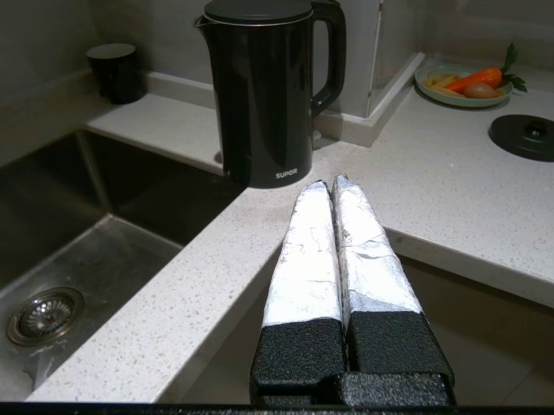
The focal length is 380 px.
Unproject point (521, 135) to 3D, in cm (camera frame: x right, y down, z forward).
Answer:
(41.3, -12.2, 61.1)

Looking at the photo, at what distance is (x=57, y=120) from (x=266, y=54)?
49.0 cm

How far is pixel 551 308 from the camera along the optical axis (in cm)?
42.8

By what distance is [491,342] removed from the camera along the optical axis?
0.50 meters

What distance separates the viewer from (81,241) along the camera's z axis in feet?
2.50

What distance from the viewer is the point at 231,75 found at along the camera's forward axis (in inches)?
17.79

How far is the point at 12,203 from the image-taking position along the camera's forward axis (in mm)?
650

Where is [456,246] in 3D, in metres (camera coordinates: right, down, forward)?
(0.219, 0.048, 0.445)

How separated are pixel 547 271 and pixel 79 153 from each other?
76.5cm

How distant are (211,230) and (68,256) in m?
0.41

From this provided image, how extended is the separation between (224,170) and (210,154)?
6.6 centimetres

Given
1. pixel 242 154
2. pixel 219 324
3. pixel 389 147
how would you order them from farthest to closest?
pixel 389 147 → pixel 242 154 → pixel 219 324

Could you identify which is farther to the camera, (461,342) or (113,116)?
(113,116)

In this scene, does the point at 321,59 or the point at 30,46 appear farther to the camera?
the point at 30,46

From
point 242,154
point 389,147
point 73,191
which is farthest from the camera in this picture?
point 73,191

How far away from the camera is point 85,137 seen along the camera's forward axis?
0.70m

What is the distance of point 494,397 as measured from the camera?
561 mm

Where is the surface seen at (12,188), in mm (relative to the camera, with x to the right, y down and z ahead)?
(-439, -32, 643)

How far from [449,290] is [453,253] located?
0.07 m

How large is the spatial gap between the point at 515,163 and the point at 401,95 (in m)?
0.26

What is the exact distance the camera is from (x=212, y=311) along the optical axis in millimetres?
381

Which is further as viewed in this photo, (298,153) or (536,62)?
(536,62)

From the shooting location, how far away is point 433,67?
826mm
